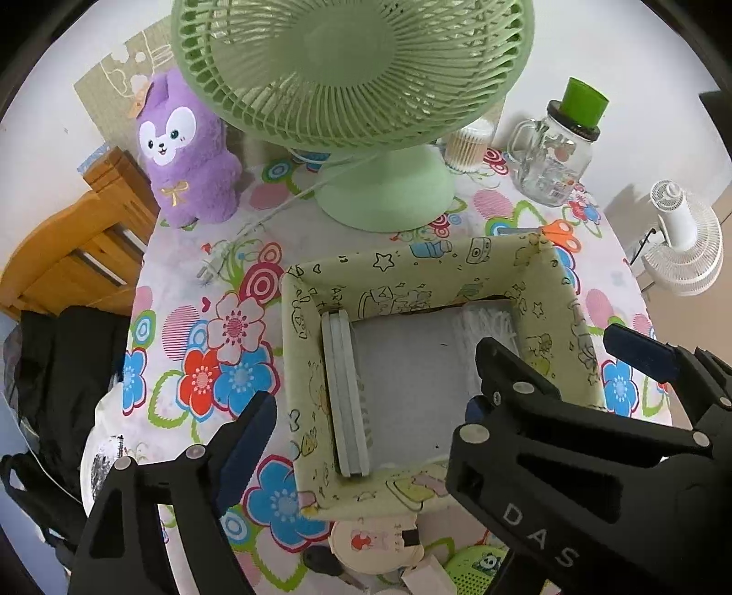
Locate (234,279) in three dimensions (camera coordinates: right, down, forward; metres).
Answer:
(-0.147, -0.044, 0.282)

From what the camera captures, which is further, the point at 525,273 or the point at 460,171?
the point at 460,171

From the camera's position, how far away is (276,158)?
1.152ft

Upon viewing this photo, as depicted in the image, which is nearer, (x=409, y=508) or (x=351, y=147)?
(x=409, y=508)

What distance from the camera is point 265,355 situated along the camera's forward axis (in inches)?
9.81

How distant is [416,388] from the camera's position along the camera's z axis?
0.228m

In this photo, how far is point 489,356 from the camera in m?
0.106

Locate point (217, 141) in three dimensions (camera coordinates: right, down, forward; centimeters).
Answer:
(-17.3, -20.3, 23.9)

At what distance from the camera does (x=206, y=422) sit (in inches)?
8.92

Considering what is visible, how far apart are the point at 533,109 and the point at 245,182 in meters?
0.456

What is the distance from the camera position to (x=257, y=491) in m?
0.203

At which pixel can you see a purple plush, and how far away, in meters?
(188, 151), 0.220 meters

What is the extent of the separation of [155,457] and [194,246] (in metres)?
0.261

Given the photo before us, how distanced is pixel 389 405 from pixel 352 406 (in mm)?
49

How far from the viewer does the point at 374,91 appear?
0.116m

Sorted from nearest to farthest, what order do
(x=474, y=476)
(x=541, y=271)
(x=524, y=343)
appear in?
(x=474, y=476) < (x=541, y=271) < (x=524, y=343)

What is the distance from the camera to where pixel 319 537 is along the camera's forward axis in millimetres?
189

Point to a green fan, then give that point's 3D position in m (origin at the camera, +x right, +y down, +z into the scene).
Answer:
(352, 83), at (-0.008, -0.125, 0.109)

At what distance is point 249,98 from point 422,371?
0.240m
